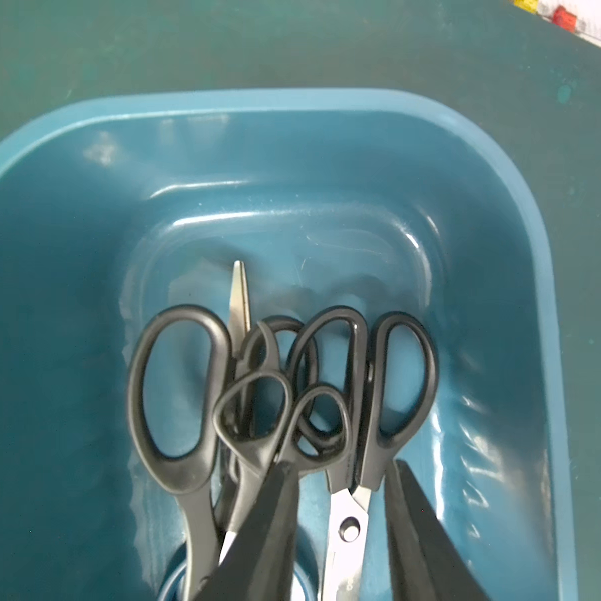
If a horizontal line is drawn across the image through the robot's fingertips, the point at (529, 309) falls above it.
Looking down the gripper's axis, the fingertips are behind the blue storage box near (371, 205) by 9.6 cm.
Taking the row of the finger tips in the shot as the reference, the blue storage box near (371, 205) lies above it.
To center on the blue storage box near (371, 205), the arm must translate right.
